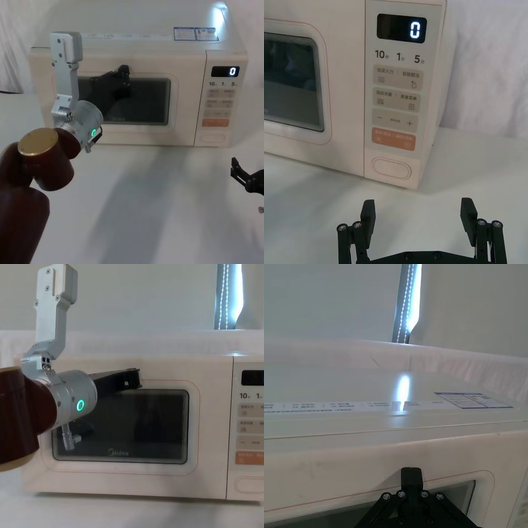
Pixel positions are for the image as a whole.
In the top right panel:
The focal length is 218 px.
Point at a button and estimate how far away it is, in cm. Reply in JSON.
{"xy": [392, 168], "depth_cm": 29.8}
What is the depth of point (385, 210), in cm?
28.6
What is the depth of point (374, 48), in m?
0.236
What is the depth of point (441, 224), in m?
0.275
